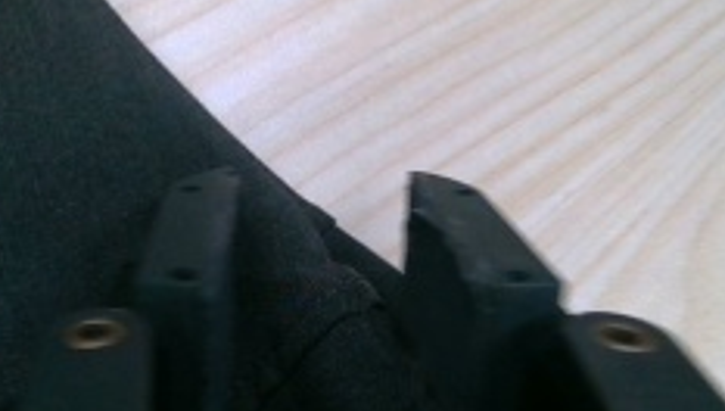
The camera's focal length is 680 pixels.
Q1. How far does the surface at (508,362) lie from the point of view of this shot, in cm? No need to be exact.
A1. 8cm

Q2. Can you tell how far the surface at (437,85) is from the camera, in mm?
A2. 153mm

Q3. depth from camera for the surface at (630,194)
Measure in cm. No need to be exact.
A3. 15cm

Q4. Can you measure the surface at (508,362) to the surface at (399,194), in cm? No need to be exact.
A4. 6cm

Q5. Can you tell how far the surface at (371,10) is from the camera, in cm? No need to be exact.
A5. 16cm

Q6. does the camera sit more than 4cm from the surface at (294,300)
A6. yes

